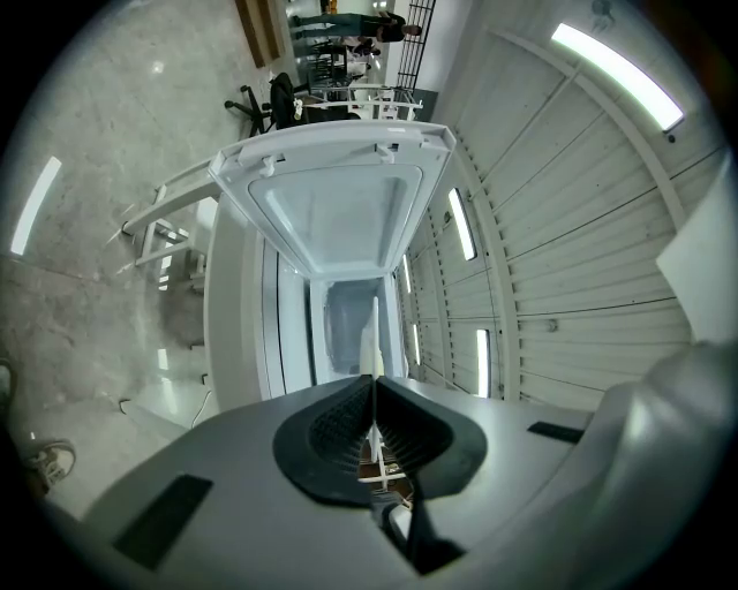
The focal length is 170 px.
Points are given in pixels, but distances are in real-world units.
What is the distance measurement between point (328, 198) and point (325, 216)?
0.119 feet

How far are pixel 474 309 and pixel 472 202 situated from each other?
5.574ft

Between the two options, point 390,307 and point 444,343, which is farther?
point 444,343

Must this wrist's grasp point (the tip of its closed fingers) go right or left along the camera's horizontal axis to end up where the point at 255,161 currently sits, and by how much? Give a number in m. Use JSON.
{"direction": "left", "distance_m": 0.110}

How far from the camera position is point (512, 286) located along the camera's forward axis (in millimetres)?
1820

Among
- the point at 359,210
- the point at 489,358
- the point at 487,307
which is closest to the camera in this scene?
the point at 359,210

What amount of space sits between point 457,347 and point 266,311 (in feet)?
12.060

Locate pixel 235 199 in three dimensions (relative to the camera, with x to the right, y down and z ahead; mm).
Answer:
(-147, -102, 150)

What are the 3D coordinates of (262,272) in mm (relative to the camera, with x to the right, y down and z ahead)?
(-170, -32, 249)

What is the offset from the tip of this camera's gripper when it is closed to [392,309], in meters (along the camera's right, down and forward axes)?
(0.051, -0.010, 0.334)

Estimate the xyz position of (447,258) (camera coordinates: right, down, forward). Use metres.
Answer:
(1.594, -0.695, 3.333)

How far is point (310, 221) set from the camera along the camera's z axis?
230mm

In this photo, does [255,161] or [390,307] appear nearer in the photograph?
[255,161]

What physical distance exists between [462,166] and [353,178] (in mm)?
3018

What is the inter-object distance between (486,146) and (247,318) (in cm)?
314.1

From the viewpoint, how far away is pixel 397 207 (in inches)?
8.46

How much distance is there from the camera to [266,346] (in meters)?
0.241

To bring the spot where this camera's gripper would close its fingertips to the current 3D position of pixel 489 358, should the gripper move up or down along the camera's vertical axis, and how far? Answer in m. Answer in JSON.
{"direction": "down", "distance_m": 0.789}

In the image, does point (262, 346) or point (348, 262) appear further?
point (348, 262)

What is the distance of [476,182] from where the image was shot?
2.050m

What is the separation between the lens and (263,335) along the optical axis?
0.236 meters

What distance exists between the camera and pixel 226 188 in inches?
5.19

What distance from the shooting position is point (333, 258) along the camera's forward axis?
355mm

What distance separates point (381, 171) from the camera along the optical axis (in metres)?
0.152

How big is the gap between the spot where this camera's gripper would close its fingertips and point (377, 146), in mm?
182

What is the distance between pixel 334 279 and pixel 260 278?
0.219m

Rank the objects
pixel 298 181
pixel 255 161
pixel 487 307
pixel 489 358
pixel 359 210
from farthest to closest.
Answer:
pixel 487 307
pixel 489 358
pixel 359 210
pixel 298 181
pixel 255 161
